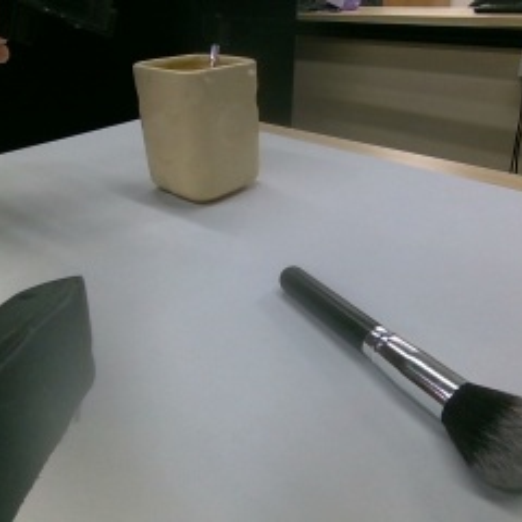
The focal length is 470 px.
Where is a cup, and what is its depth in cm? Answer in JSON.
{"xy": [196, 94], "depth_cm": 35.7}
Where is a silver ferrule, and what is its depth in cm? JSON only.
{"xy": [423, 377], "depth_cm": 20.3}
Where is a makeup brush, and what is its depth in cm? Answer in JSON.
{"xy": [501, 429], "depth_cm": 16.8}
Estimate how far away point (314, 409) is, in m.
0.209
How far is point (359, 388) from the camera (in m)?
0.219
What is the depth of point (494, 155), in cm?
141.7
